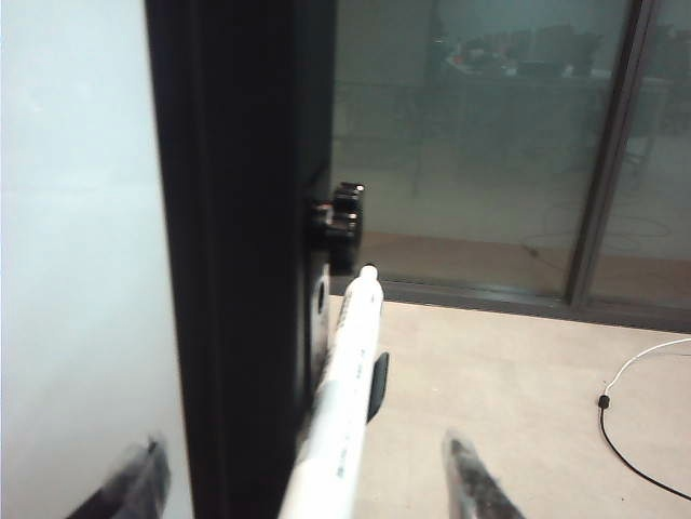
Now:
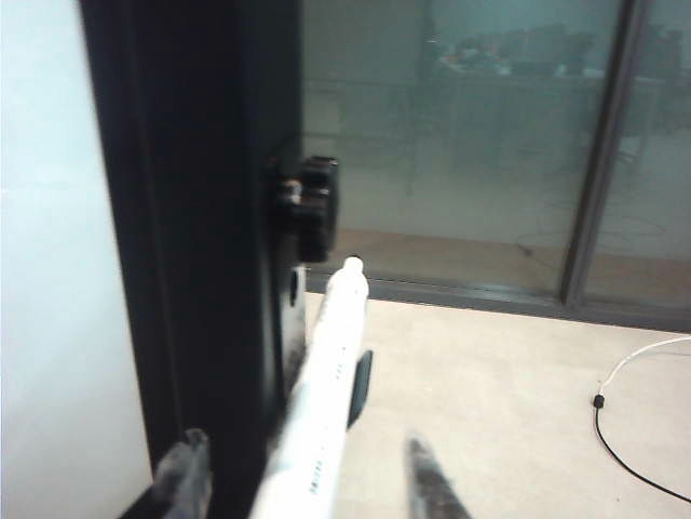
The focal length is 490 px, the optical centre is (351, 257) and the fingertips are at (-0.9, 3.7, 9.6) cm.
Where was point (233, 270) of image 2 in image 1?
[274, 284]
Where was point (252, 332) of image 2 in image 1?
[287, 338]
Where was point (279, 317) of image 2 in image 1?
[309, 324]
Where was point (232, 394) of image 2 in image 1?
[267, 392]
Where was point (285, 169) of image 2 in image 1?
[319, 194]
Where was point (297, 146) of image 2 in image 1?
[327, 173]
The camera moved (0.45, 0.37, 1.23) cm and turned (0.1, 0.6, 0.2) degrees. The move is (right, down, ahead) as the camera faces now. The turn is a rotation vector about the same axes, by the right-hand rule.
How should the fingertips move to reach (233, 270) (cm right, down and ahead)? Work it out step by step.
In image 1: (274, 284)
Lens distortion: small
With the camera's turn undone = (274, 284) rotated by (-0.1, -0.6, -0.2) degrees = (269, 285)
Parallax in x = 269 - 233 = 36 px
Pixels from centre = 269 - 351 = -82 px
Depth = (focal length · move right - pixels from centre · move ahead) / parallax = (490 · 0.45 - (-82) · 1.23) / 36 = (220.5 - (-100.86)) / 36 = 321.36 / 36 = 8.9 cm
Right of the camera = (x - centre x) · depth / focal length = (233 - 351) · 8.9 / 490 = -2.1 cm
Down from the camera = (y - centre y) · depth / focal length = (270 - 257) · 8.9 / 490 = 0.2 cm
From the fingertips = (right, down, depth) - fingertips = (-2.1, 0.2, 8.9) - (-0.9, 3.7, 9.6) = (-1.2, -3.5, -0.7) cm
Between the fingers? no
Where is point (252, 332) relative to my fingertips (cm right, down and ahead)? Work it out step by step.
In image 1: (287, 338)
Lens distortion: small
With the camera's turn undone = (287, 338) rotated by (-0.1, -0.6, -0.2) degrees = (282, 339)
Parallax in x = 282 - 252 = 30 px
Pixels from centre = 282 - 351 = -69 px
Depth = (focal length · move right - pixels from centre · move ahead) / parallax = (490 · 0.45 - (-69) · 1.23) / 30 = (220.5 - (-84.87)) / 30 = 305.37 / 30 = 10.2 cm
Right of the camera = (x - centre x) · depth / focal length = (252 - 351) · 10.2 / 490 = -2.1 cm
Down from the camera = (y - centre y) · depth / focal length = (332 - 257) · 10.2 / 490 = 1.6 cm
From the fingertips = (right, down, depth) - fingertips = (-2.1, 1.6, 10.2) - (-0.9, 3.7, 9.6) = (-1.2, -2.1, 0.6) cm
Between the fingers? no
